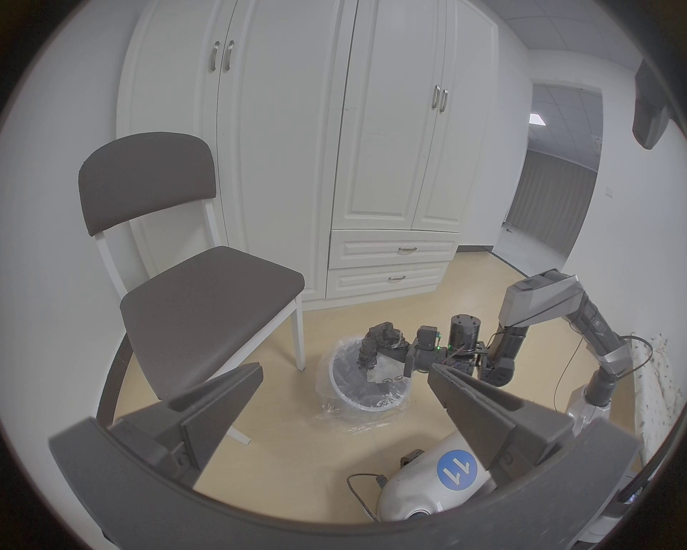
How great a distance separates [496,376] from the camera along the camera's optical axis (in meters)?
0.23

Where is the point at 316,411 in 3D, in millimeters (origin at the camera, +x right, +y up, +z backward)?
(-92, -469, -547)

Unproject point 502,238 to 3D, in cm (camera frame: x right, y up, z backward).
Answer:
(234.3, 54.5, -217.5)

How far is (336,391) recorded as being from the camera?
1.336 feet

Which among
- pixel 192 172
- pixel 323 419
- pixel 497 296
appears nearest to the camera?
pixel 192 172

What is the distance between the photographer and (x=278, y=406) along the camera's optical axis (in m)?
0.54

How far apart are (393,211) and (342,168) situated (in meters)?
0.29

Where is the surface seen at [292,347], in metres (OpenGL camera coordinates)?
(-0.219, -0.314, -0.762)

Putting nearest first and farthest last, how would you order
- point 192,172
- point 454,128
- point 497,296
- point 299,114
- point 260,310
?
point 260,310, point 192,172, point 299,114, point 454,128, point 497,296

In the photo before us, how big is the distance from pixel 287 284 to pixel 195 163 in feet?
1.46

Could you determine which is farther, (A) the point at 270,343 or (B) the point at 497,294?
(B) the point at 497,294

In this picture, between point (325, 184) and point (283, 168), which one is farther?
point (325, 184)

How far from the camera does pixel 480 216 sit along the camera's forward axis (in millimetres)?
1747

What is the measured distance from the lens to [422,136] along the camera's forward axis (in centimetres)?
60.8

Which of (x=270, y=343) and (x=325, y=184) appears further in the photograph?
(x=270, y=343)

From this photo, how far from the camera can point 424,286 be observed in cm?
115.1

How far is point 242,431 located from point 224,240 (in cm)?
66.8

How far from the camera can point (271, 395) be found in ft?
1.87

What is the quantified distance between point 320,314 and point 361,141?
0.80 meters

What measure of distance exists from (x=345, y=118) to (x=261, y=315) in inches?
25.64

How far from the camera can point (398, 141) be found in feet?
1.97

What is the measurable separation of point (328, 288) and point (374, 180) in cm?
52.7

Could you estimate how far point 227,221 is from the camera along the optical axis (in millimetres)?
580
